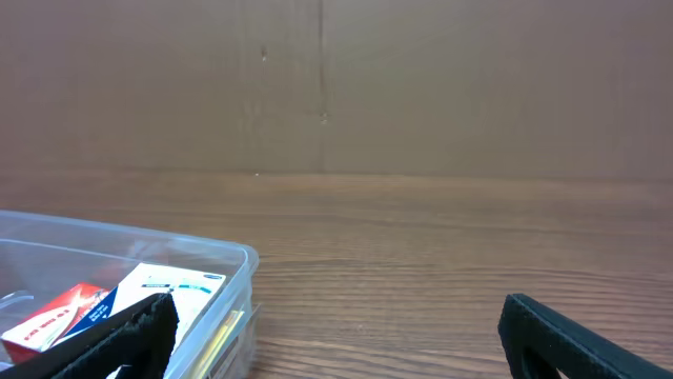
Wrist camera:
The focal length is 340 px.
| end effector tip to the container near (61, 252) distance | 0.364 m. |
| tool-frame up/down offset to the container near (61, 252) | Down: 0.127 m. |
